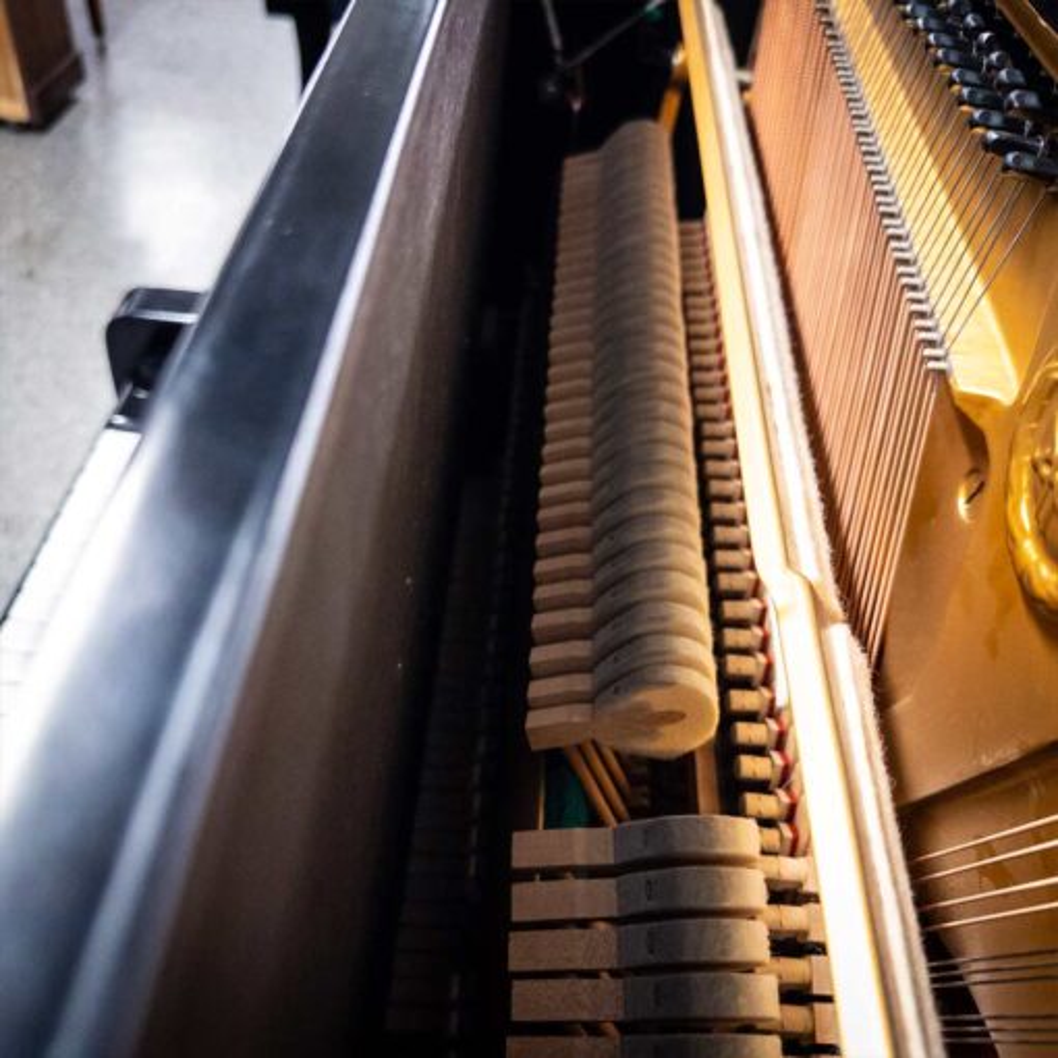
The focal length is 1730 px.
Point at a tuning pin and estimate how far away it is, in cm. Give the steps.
Location: (1011, 144)
Opposite edges: (982, 142), (1042, 144)
Size in pixels = sqrt((1042 - 982)**2 + (144 - 142)**2) = 60 px
Physical size ~ 2.6 cm
Depth = focal length * physical size / size in pixels = 1730 * 2.6 / 60 = 75.0 cm
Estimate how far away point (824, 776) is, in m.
0.642
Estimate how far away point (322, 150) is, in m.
0.752
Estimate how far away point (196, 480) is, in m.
0.591
